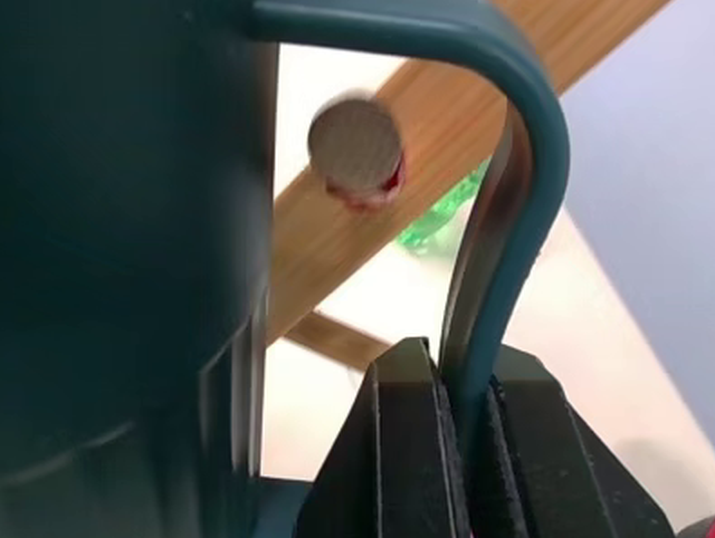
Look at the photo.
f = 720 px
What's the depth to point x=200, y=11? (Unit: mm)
about 64 mm
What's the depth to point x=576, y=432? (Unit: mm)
about 72 mm
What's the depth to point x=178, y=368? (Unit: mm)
about 72 mm
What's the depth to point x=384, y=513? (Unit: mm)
about 61 mm
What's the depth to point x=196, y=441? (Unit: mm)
about 79 mm
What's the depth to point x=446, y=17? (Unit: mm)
about 62 mm
